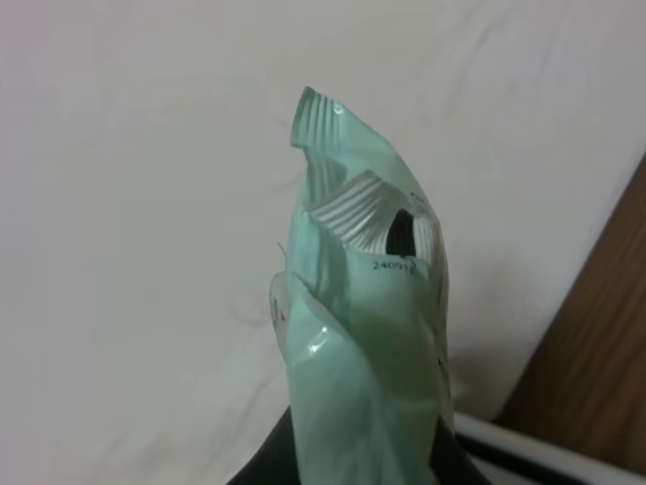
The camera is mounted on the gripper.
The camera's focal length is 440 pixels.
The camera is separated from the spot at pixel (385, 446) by 2.4 inches.
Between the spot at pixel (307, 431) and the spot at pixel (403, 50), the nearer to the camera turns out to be the spot at pixel (307, 431).
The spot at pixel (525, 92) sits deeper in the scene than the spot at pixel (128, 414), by 1.8 inches.
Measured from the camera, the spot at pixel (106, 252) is 7.1 inches away.
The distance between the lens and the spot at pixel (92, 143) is 6.8 inches.
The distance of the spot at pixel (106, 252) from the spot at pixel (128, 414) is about 2.7 inches.
